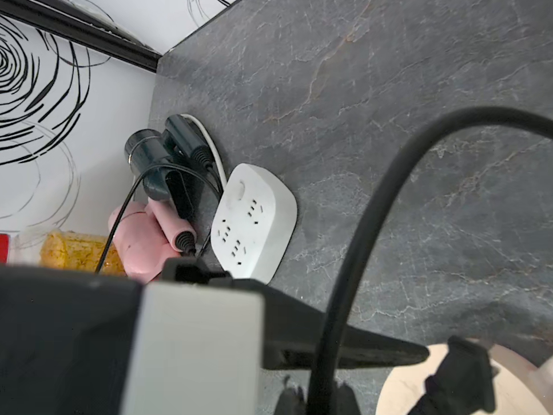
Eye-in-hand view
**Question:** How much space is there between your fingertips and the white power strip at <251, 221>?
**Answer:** The white power strip at <251, 221> sits 27.7 centimetres from the gripper's fingertips.

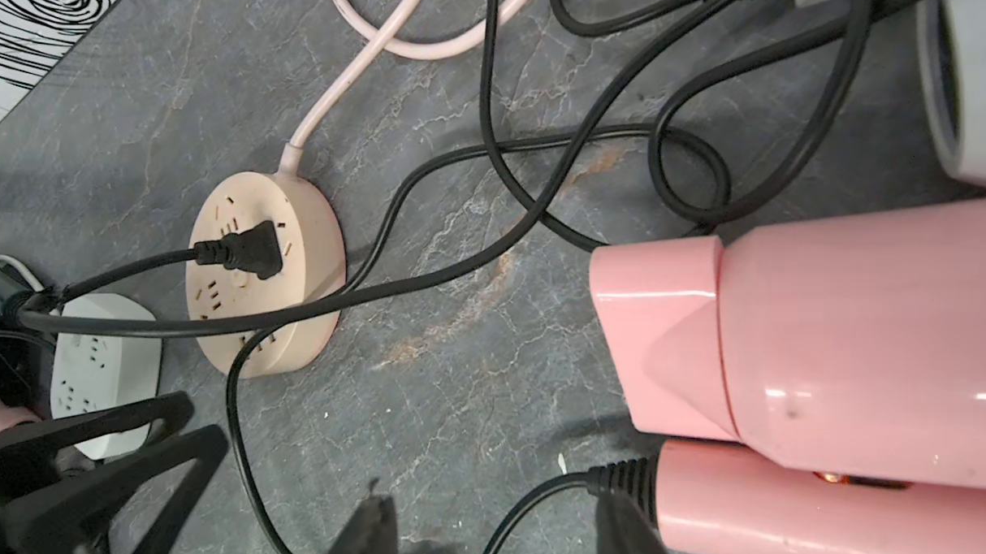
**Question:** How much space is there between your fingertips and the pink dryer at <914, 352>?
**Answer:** The pink dryer at <914, 352> sits 10.1 centimetres from the gripper's fingertips.

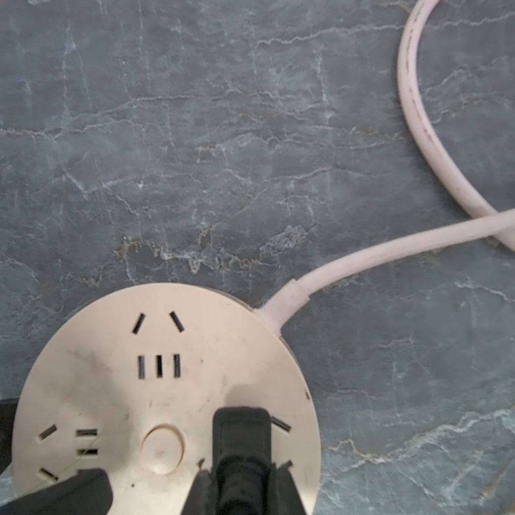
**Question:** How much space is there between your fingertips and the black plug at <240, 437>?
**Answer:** The black plug at <240, 437> sits 1.2 centimetres from the gripper's fingertips.

